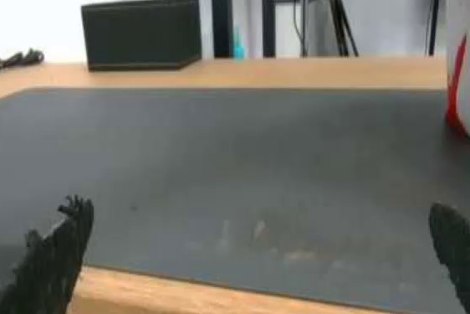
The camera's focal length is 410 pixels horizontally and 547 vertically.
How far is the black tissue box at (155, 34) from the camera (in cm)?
80.6
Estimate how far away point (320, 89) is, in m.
0.562
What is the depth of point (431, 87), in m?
0.529
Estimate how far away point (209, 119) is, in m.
0.476
